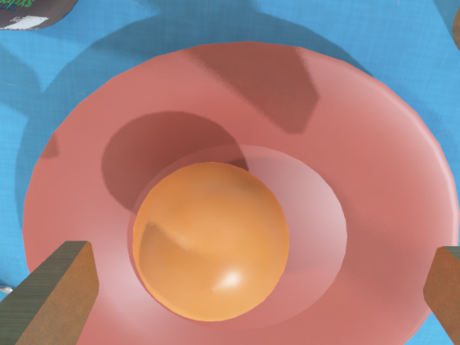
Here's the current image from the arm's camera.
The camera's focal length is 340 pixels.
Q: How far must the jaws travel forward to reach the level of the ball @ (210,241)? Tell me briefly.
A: Looks like 7 millimeters.
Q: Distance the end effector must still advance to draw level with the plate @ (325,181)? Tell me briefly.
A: Roughly 62 millimeters.
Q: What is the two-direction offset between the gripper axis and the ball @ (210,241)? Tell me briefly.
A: It needs 14 millimeters left and 3 millimeters up.
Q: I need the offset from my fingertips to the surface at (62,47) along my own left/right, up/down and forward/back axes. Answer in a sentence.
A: The move is 74 millimeters left, 51 millimeters up and 66 millimeters forward.
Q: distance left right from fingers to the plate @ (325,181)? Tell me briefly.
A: Roughly 34 millimeters right.
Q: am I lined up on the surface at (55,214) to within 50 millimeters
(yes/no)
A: No
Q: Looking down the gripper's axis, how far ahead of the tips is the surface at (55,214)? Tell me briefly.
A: I'd say 48 millimeters.
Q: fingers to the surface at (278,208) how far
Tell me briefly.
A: It's 28 millimeters.
